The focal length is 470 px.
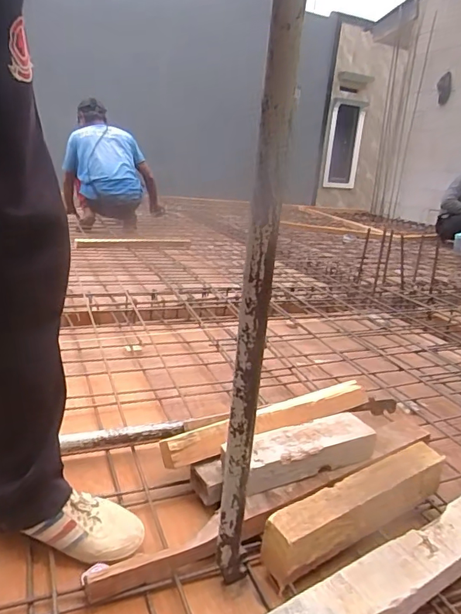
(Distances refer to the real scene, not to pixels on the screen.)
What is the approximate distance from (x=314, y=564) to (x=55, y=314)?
0.488 m

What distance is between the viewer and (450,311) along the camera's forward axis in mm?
2069

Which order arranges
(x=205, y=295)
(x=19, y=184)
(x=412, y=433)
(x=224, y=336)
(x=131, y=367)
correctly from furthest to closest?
(x=205, y=295) > (x=224, y=336) > (x=131, y=367) > (x=412, y=433) > (x=19, y=184)

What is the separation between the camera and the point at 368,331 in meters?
1.771

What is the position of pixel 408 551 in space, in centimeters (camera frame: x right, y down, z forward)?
(23.7, 32.7, 64.1)

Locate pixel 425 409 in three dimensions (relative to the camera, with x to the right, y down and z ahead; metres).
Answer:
(0.486, 0.254, 1.185)

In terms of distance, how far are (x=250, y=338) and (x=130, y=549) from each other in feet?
1.201

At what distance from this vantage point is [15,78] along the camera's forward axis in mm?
494

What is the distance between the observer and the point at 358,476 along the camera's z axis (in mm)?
744

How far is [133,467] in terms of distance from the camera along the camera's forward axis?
83.9 centimetres

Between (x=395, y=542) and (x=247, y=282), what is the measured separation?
0.449 metres

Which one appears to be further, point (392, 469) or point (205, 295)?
point (205, 295)

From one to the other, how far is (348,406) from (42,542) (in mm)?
554

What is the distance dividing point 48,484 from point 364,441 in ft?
1.666

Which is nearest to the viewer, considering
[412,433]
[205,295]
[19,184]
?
[19,184]

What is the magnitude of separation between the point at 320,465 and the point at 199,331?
0.770 metres

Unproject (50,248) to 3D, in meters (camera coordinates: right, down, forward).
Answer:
(-0.228, -0.074, 0.581)

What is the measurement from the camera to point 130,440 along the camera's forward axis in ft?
2.779

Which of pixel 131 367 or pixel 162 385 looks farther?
pixel 131 367

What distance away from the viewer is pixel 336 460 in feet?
2.583

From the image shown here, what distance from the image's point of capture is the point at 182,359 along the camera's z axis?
4.462 feet

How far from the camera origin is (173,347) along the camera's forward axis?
4.767 feet
